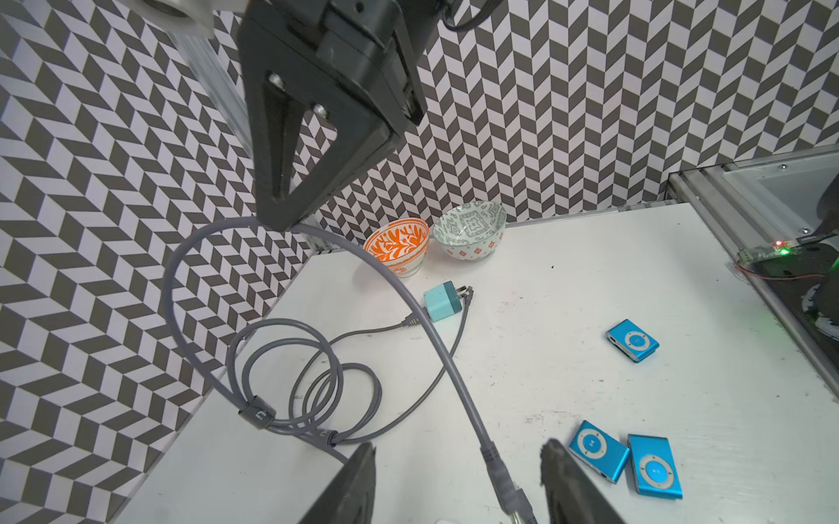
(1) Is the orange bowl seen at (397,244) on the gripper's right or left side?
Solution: left
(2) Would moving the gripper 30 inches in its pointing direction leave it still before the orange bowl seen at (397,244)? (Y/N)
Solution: N
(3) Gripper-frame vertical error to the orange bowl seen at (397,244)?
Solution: down: 3.6 inches
